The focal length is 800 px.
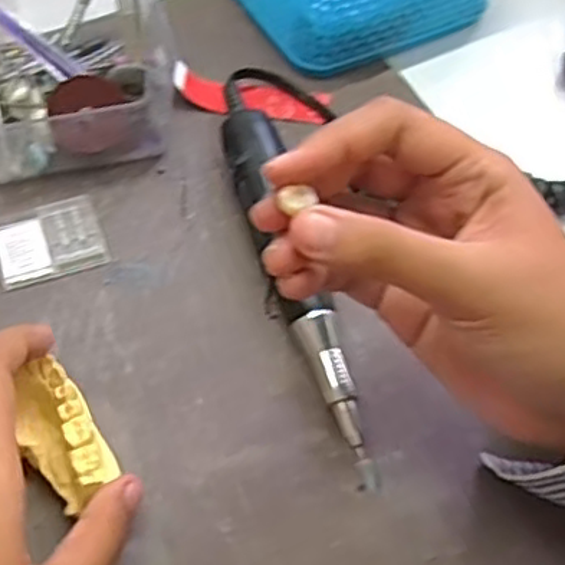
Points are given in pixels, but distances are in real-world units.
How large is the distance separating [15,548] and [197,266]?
146 millimetres

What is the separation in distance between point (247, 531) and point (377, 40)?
24.9 centimetres

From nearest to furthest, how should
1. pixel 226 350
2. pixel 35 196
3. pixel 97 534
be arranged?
1. pixel 97 534
2. pixel 226 350
3. pixel 35 196

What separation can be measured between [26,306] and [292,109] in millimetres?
160

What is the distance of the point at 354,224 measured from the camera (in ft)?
0.76

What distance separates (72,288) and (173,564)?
4.68 inches

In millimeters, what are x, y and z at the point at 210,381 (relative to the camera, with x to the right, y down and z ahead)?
(-28, 39, 321)

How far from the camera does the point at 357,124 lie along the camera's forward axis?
238 millimetres

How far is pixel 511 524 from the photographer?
302 millimetres

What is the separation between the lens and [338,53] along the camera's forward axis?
0.40m

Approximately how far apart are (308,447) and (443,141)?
0.426ft

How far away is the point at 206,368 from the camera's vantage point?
324 millimetres

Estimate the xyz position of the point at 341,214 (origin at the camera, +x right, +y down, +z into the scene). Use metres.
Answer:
(0.017, -0.020, 0.233)

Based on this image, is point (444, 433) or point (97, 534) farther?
point (444, 433)

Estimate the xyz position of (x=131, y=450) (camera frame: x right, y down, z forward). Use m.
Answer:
(-0.056, 0.062, 0.305)

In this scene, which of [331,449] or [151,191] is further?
[151,191]

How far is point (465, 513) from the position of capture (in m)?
0.30

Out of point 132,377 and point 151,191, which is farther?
point 151,191

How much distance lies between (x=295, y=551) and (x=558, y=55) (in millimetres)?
292

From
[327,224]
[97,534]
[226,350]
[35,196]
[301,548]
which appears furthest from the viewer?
[35,196]

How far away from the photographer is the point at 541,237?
0.24 m

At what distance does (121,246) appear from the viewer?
349mm

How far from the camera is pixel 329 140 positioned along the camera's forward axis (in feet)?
0.78
